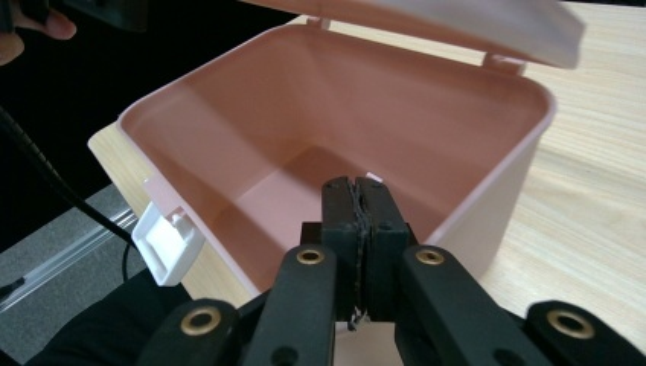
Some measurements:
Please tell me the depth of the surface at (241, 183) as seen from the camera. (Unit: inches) 12.4 in
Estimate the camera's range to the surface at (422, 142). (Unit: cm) 23.8 cm
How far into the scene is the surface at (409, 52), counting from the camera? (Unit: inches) 7.9 in
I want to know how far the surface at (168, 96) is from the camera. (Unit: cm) 23.7 cm
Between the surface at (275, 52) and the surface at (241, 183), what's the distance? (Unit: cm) 12.2 cm
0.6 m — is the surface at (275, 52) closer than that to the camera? Yes
